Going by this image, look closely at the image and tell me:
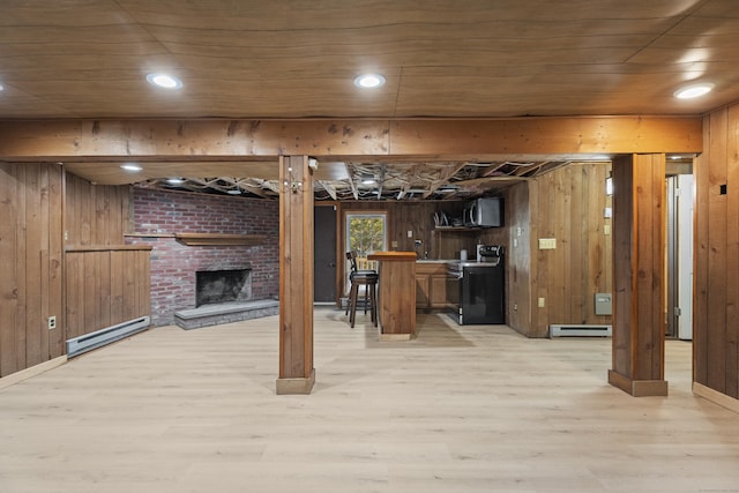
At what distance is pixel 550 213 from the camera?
4.32m

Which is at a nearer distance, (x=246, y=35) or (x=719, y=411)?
(x=246, y=35)

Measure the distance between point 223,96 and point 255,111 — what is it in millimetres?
281

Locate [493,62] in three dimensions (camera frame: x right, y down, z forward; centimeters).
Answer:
(66, -97, 180)

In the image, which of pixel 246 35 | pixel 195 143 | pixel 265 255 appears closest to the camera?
pixel 246 35

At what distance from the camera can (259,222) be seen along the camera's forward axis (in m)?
6.23

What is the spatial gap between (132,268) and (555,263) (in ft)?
18.1

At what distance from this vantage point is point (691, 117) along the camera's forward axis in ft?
8.41

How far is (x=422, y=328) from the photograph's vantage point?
480 cm

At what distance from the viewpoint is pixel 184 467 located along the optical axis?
178cm

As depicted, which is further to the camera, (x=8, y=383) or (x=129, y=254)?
(x=129, y=254)

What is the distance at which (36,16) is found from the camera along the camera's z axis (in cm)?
143

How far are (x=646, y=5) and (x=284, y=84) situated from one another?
177 cm

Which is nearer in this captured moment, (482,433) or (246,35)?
(246,35)

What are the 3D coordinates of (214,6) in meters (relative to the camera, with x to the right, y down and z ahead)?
(-0.63, -0.97, 1.38)

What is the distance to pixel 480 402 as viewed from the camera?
2.51 metres

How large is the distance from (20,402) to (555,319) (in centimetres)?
524

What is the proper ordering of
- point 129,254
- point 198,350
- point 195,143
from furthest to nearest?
point 129,254, point 198,350, point 195,143

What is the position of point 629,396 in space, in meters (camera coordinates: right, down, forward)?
(1.99, 1.15, 2.60)

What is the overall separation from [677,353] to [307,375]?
389 centimetres

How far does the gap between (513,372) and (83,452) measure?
3157mm

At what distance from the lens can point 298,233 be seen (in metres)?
2.66

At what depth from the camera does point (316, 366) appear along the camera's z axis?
326 centimetres
